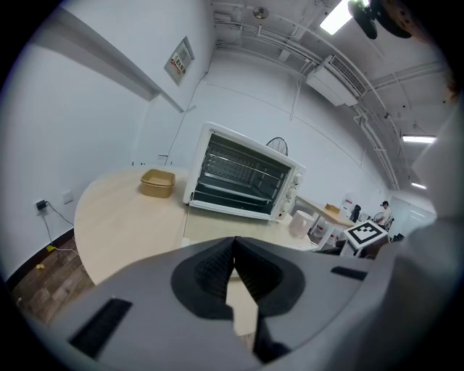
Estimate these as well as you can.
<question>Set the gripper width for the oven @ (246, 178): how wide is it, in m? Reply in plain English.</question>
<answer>0.247 m or so.</answer>
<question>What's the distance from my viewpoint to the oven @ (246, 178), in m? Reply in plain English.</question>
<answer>I'd say 0.613 m.</answer>
